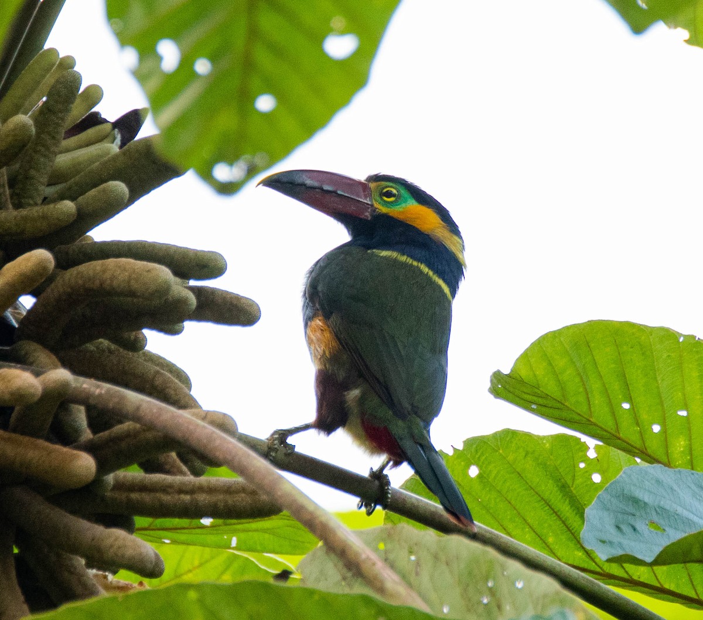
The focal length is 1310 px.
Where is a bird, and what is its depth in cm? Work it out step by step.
Location: (382, 319)
Opposite edges: (362, 181), (450, 516)
Span in pixels = √((450 − 362)² + (516 − 181)²) = 346 px
Actual span ≈ 23.0 cm
Distance from the camera = focal length × actual span ÷ span in pixels = 1310 × 23.0 ÷ 346 = 87.1 cm
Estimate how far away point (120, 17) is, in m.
0.41
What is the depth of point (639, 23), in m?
0.44
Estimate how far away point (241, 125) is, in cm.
42.4
